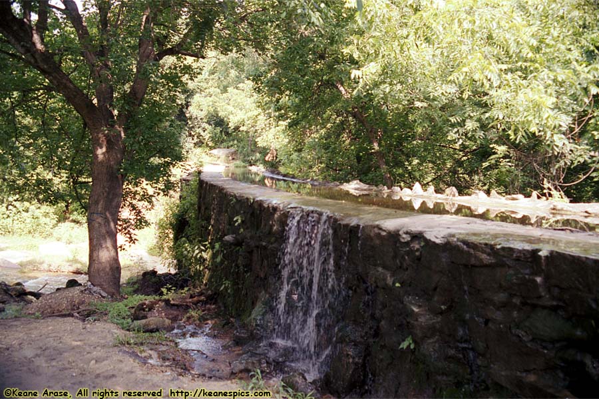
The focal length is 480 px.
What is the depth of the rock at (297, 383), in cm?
548.8
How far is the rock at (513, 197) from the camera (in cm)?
780.1
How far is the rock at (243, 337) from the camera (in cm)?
743.4
